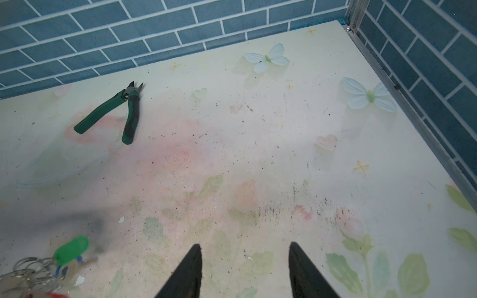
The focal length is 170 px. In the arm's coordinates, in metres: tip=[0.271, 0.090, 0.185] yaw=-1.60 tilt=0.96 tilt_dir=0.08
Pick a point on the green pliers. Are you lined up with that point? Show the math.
Green pliers: at (133, 118)
Where the gripper would land if it went straight down: (260, 251)
Gap right in the picture ~ -0.268 m
Gap up in the picture ~ 0.247 m
Picture right, in the arm's axes = (cos(yaw), sin(yaw)) = (cos(-1.60), sin(-1.60)) = (-0.029, -1.000)
Picture up, in the arm's axes = (-sin(yaw), cos(yaw)) = (1.000, -0.029)
Move = gap right * picture right + gap up * picture up = -0.268 * (-0.029, -1.000) + 0.247 * (1.000, -0.029) = (0.255, 0.261) m
New position = tip + move = (0.271, 0.090) + (0.255, 0.261) = (0.526, 0.351) m
Length of the move = sqrt(0.255**2 + 0.261**2) = 0.365 m
Lined up (within 0.02 m)? 0.365 >= 0.02, so no
